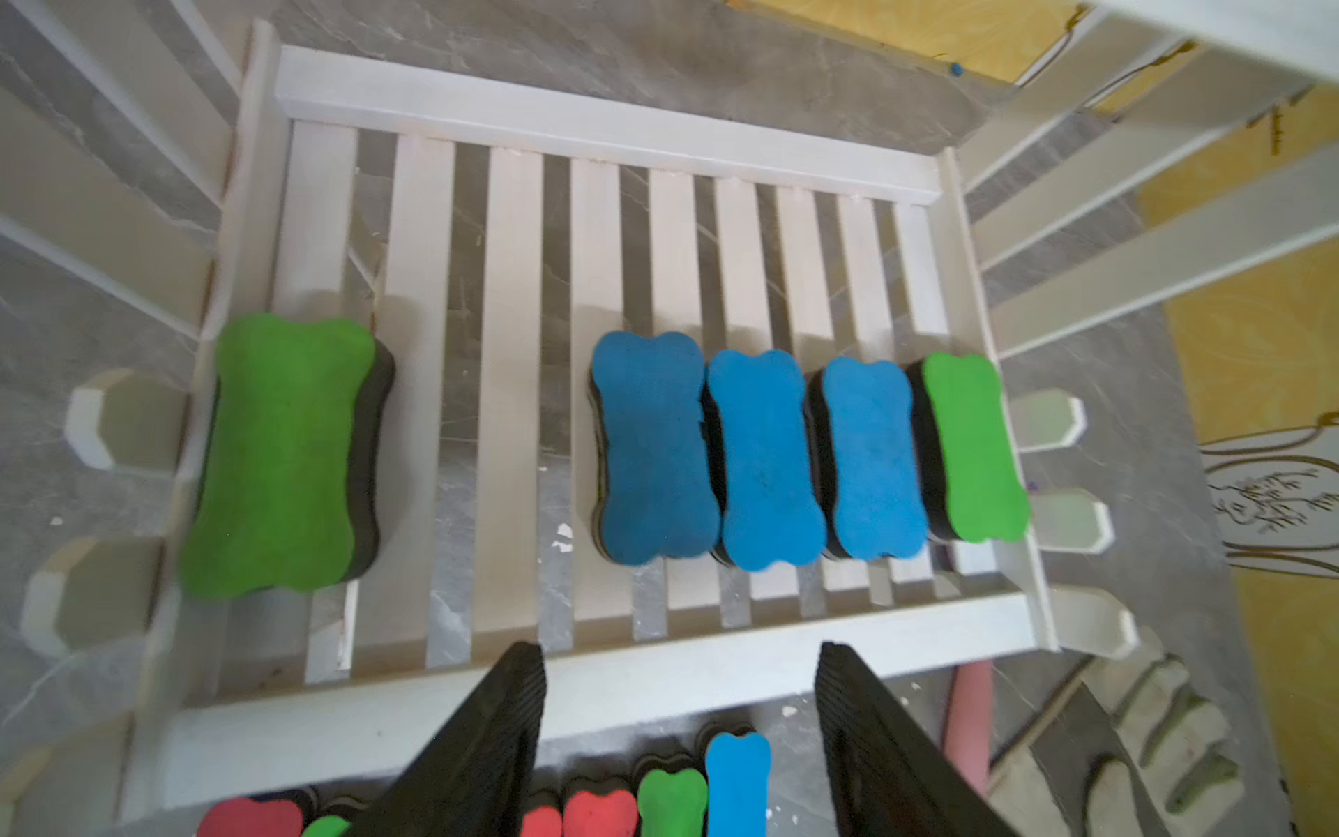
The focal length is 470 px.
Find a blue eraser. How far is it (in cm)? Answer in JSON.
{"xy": [657, 515], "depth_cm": 14.7}
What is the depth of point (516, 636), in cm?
14.5
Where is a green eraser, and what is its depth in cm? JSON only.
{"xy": [286, 521], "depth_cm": 12.0}
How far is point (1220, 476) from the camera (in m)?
0.49
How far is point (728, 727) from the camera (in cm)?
28.0
